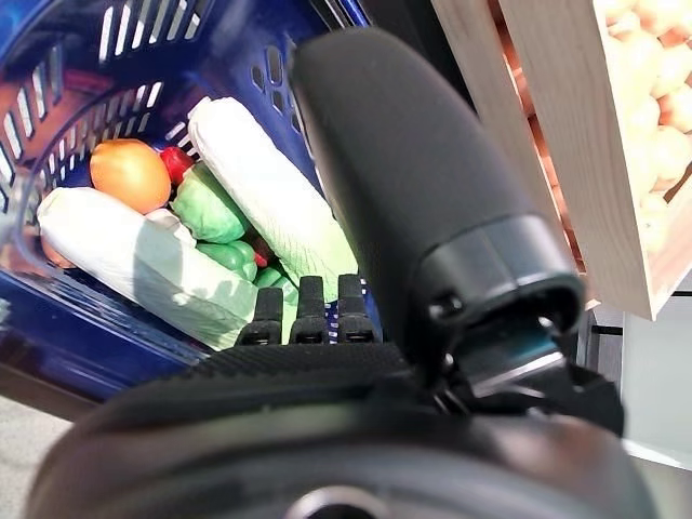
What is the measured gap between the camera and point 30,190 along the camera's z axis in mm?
248

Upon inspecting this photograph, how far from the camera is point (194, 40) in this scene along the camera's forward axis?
0.892 ft

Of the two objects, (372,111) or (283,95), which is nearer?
(372,111)

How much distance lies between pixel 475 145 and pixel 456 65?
29.9cm

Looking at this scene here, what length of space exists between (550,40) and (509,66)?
0.04 metres

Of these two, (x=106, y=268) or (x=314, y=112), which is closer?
(x=314, y=112)

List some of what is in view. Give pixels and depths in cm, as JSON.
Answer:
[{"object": "orange round vegetable", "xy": [131, 174], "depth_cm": 34.7}]

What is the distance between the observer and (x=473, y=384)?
54mm

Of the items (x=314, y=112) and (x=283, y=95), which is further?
(x=283, y=95)

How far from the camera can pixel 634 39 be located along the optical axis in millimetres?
270

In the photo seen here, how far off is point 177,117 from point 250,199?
13.2 cm

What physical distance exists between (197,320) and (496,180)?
333 millimetres

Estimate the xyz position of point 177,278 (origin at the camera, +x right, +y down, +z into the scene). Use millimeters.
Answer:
(-158, 24, 315)

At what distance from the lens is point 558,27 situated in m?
0.22

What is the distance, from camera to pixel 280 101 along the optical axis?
32.8 centimetres

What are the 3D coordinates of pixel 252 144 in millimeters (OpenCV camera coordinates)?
(-90, -110, 328)

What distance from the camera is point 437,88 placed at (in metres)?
0.07

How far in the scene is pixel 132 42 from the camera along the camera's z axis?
0.760ft
